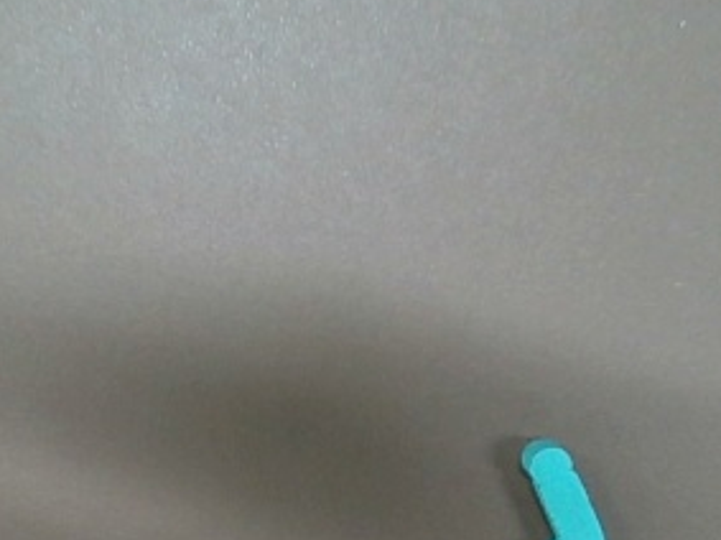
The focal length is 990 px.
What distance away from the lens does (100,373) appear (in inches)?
8.39

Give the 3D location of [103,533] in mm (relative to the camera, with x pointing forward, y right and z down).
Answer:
(216, -59, 60)

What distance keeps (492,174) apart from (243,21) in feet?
0.200

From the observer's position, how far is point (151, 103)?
0.691 ft

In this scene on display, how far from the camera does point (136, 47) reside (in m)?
0.210

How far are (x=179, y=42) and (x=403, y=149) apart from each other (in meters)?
0.052

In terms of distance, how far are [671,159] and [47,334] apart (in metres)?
0.139

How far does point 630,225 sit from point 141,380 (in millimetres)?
111

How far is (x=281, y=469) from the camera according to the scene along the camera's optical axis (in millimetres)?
219

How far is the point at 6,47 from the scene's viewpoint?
0.207 m

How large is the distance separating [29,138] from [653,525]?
16.3cm

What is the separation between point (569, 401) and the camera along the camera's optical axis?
0.224 meters

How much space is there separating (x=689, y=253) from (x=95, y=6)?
13.6 centimetres

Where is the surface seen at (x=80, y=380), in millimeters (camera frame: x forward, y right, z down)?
(213, -62, 24)

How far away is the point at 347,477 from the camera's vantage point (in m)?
0.220

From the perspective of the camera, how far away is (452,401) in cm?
22.1

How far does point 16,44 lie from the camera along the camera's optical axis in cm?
20.7

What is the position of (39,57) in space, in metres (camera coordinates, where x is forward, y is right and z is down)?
(0.208, -0.067, -0.044)
